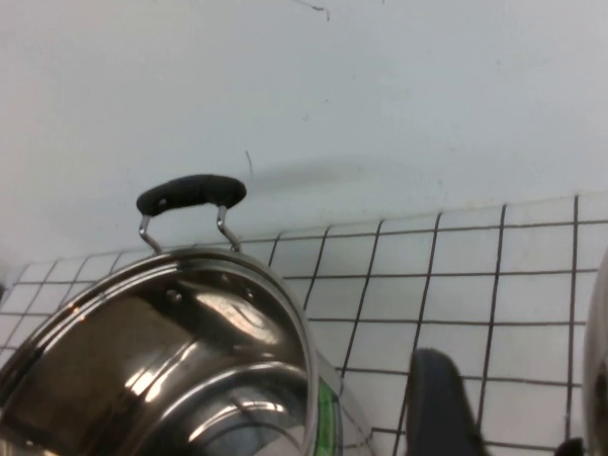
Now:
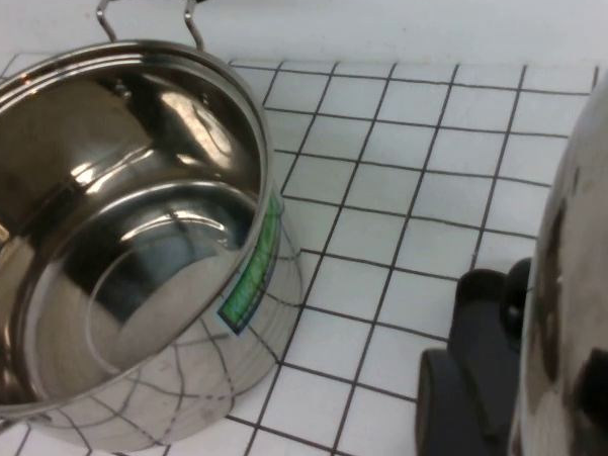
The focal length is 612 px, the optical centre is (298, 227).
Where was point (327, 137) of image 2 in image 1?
[383, 298]
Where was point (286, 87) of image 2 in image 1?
[336, 253]
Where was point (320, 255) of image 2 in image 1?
[396, 434]
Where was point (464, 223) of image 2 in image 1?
[548, 380]
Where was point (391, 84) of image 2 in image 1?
[439, 235]
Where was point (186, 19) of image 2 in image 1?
[219, 226]
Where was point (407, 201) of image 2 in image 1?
[480, 361]
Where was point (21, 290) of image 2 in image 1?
out of view
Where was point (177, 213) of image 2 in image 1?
[242, 401]
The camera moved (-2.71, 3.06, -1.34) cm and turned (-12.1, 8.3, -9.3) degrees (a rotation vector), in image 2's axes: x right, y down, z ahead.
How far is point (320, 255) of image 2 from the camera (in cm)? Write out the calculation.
Same point in image 1: (396, 434)
Lens distortion: small
Without the rotation = (396, 434) rotated by (12.1, -8.3, 9.3) degrees = (282, 302)
Parallax in y = 302 − 255 = 47 px
Pixels from centre = 302 − 227 = 75 px
Depth = (focal length × move down − pixels from centre × move ahead) ÷ parallax = (612 × 3.06 − 75 × (-1.34)) ÷ 47 = (1872.72 − (-100.5)) ÷ 47 = 1973.22 ÷ 47 = 42.0 cm
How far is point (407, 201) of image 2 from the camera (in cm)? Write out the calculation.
Same point in image 1: (480, 361)
Lens distortion: small
Without the rotation = (480, 361) rotated by (12.1, -8.3, 9.3) degrees = (371, 247)
Parallax in y = 247 − 201 = 46 px
Pixels from centre = 247 − 227 = 20 px
Depth = (focal length × move down − pixels from centre × move ahead) ÷ parallax = (612 × 3.06 − 20 × (-1.34)) ÷ 46 = (1872.72 − (-26.8)) ÷ 46 = 1899.52 ÷ 46 = 41.3 cm
